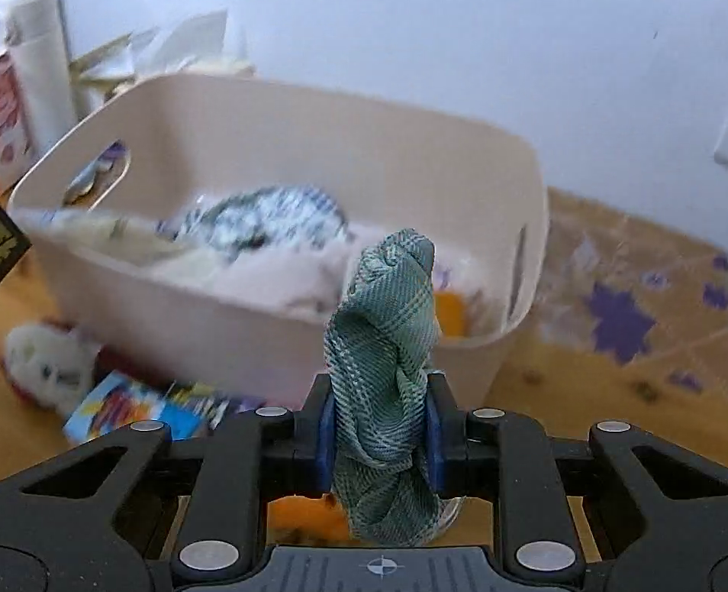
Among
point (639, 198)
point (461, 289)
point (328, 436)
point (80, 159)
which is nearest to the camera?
point (328, 436)

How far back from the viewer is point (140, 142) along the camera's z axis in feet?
1.253

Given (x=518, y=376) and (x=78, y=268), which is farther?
(x=518, y=376)

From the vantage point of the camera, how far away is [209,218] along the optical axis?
1.302 feet

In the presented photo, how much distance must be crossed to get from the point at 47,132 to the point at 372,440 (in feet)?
1.655

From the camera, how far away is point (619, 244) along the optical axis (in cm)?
43.9

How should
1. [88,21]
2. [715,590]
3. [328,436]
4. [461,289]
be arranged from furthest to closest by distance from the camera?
[88,21] → [461,289] → [328,436] → [715,590]

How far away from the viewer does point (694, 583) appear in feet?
0.151

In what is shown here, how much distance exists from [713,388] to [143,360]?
373mm

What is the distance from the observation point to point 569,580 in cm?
5.2

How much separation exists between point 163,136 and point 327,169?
13.2 centimetres

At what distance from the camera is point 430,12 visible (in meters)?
0.442

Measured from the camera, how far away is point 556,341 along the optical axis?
0.369 meters

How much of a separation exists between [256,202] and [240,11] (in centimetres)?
25.6

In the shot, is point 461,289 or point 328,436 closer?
point 328,436

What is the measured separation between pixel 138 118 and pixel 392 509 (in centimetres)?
35.6

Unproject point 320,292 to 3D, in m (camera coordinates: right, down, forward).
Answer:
(-0.023, -0.002, 0.301)

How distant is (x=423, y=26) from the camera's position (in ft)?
1.482

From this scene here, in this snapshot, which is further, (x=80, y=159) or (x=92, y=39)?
(x=92, y=39)

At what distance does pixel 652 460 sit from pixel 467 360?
0.547 feet

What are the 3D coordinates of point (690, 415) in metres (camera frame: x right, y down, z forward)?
(0.216, 0.087, 0.323)

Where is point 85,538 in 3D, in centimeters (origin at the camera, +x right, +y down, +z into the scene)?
(-3.3, 2.9, 5.6)

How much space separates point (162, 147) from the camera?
404 millimetres
